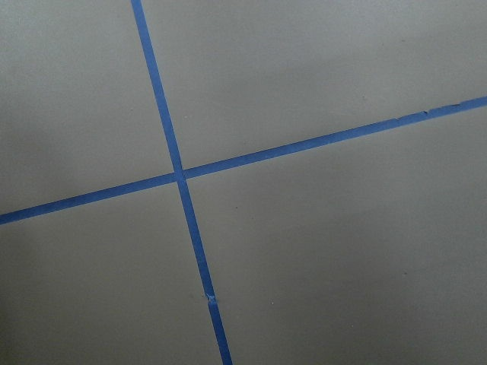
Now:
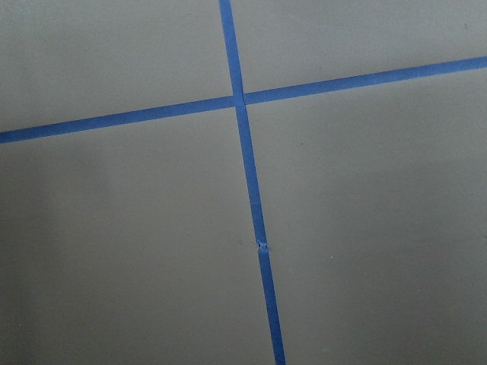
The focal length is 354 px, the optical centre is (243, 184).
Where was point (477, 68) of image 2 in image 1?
[378, 131]
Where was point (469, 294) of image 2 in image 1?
[398, 326]
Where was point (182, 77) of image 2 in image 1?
[130, 161]
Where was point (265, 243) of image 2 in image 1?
[213, 296]
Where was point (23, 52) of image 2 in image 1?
out of view
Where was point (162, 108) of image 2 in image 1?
[115, 188]
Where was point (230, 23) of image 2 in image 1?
[167, 113]
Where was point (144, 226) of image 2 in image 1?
[108, 290]
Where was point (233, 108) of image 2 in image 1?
[176, 182]
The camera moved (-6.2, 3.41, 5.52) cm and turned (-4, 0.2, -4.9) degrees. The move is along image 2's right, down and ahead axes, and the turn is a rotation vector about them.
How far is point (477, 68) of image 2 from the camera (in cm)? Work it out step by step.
Match in image 1: (378, 131)
Lens distortion: small
Corrected for the turn = (378, 131) rotated by (4, -0.2, 4.9) degrees = (383, 117)
Disparity in x = 383 − 477 = -94 px
Pixels from centre = 383 − 243 = 140 px
Depth = (focal length × move right − pixels from centre × move ahead) / disparity = (354 × (-6.2) − 140 × 5.52) / (-94) = (-2194.8 − 772.8) / (-94) = -2967.6 / (-94) = 31.6 cm
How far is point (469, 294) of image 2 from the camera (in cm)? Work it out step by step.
Match in image 1: (398, 326)
Lens distortion: small
Corrected for the turn = (398, 326) rotated by (4, -0.2, 4.9) degrees = (381, 310)
Disparity in x = 381 − 469 = -88 px
Pixels from centre = 381 − 243 = 138 px
Depth = (focal length × move right − pixels from centre × move ahead) / disparity = (354 × (-6.2) − 138 × 5.52) / (-88) = (-2194.8 − 761.76) / (-88) = -2956.56 / (-88) = 33.6 cm
